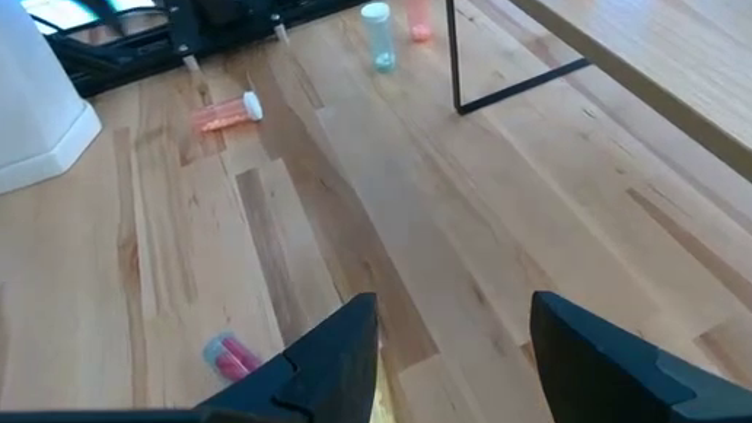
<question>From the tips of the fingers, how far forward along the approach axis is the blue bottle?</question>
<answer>39.2 cm</answer>
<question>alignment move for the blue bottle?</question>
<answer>5.1 cm left; 9.2 cm up</answer>
